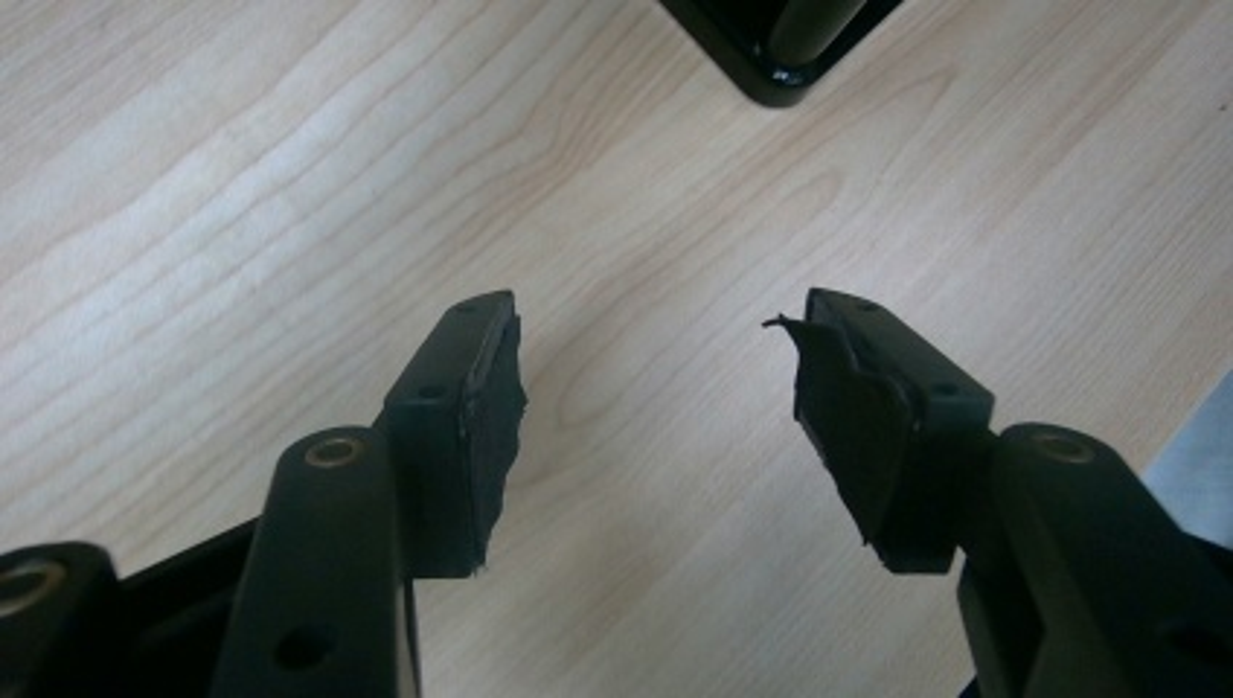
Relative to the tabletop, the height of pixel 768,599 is 0 cm.
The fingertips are 6 cm off the tabletop.
